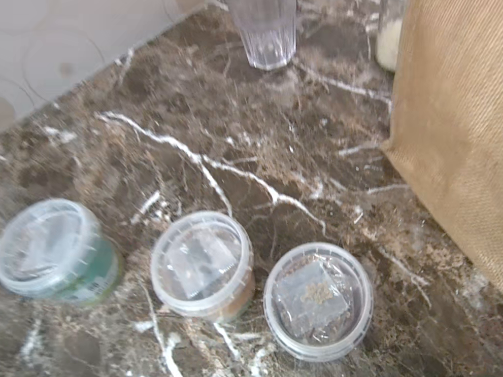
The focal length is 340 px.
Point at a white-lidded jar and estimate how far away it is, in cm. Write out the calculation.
Position in the image: (317, 285)
Opposite edges: (264, 302), (372, 302)
Size in pixels = 372 − 264 = 108 px
True size ≈ 6.7 cm
Distance = focal length × true size ÷ size in pixels = 340 × 6.7 ÷ 108 = 21.1 cm
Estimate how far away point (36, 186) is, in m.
0.358
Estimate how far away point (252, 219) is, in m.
0.322
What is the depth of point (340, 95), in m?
0.397
